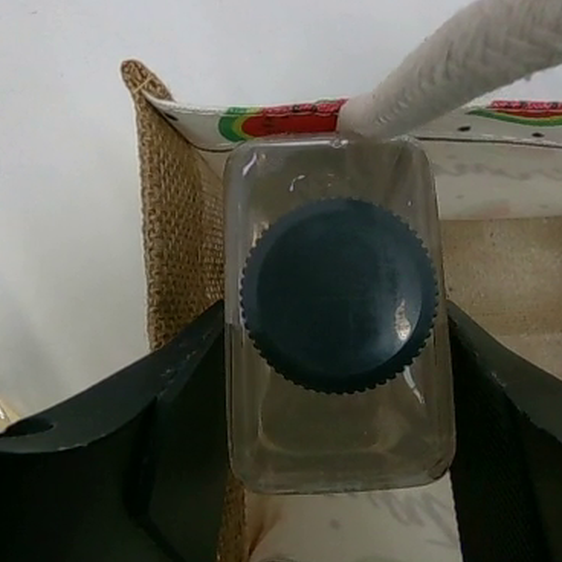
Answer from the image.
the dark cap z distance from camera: 10.7 cm.
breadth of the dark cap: 3.6 cm.
